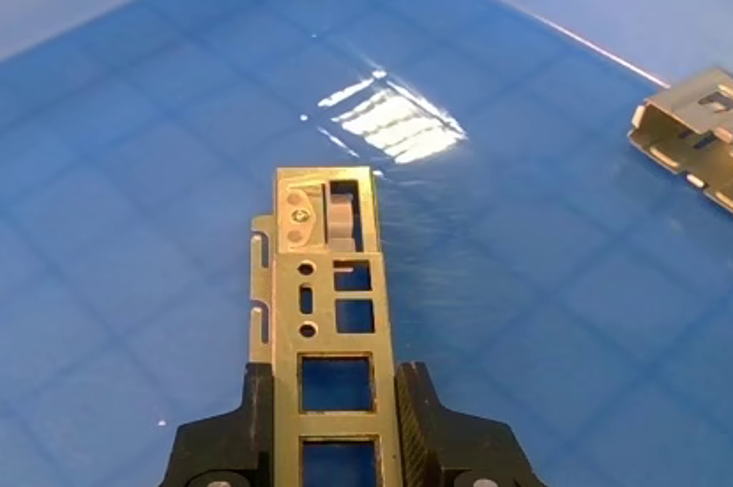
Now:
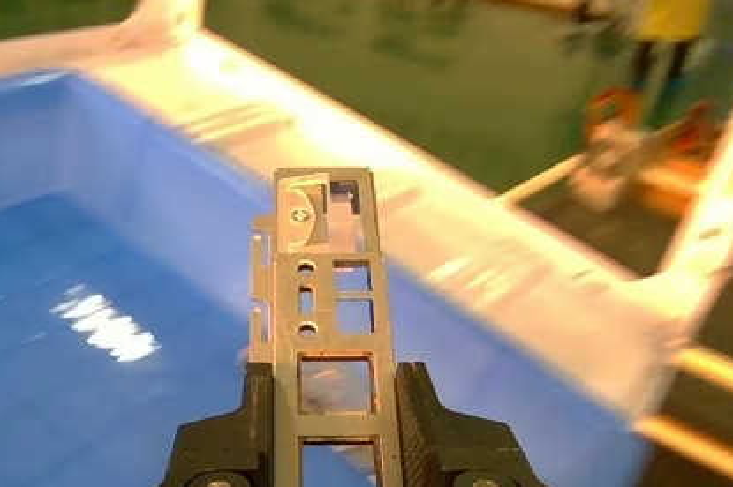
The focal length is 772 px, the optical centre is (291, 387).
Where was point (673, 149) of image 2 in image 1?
out of view
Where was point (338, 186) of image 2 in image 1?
moved
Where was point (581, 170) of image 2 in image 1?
out of view
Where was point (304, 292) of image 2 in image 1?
moved
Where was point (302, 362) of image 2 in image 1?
moved
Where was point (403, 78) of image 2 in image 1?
out of view
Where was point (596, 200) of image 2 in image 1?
out of view
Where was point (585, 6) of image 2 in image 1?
out of view
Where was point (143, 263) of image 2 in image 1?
out of view
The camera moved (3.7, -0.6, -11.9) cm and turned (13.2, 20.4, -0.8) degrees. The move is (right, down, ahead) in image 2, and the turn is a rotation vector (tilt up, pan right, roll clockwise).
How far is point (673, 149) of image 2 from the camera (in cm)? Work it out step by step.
Match in image 1: out of view, so can't triangulate
Estimated depth ≈ 158.2 cm
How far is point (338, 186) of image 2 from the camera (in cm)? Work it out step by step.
Match in image 1: it moved, so can't triangulate
Estimated depth ≈ 20.5 cm
